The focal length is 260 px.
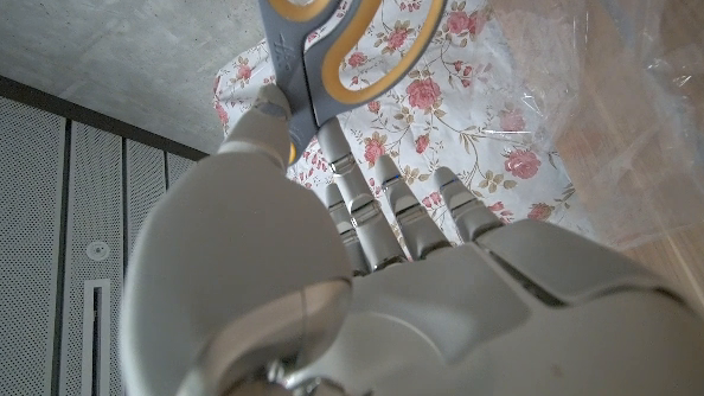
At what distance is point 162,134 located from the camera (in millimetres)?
1473

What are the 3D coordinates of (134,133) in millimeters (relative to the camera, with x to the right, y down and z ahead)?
(-1103, -301, 1355)

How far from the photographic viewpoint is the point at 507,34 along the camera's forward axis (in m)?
0.572

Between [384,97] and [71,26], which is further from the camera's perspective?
[71,26]

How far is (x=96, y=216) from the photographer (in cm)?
110.9

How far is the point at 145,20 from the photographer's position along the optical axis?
93.4 centimetres

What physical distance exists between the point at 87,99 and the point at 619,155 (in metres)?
1.738

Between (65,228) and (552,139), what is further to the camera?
(65,228)

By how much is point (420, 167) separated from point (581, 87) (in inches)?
12.66

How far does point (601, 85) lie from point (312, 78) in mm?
420

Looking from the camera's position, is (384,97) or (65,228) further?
(65,228)

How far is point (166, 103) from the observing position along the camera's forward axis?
1285mm

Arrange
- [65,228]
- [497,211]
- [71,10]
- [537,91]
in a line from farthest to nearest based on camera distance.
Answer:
1. [65,228]
2. [71,10]
3. [497,211]
4. [537,91]

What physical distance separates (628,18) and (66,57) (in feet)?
5.034

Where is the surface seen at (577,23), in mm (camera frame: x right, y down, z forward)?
(300, -214, 351)

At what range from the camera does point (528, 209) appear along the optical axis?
0.543 m

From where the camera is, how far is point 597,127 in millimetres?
379

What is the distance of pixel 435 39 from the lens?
697mm

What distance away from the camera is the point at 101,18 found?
2.928 ft

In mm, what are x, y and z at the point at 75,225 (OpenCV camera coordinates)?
(-1076, 100, 1038)

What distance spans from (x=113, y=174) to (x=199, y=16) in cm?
77.6

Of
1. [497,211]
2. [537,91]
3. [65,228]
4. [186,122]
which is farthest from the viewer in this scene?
[186,122]

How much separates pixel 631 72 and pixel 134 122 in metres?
1.765
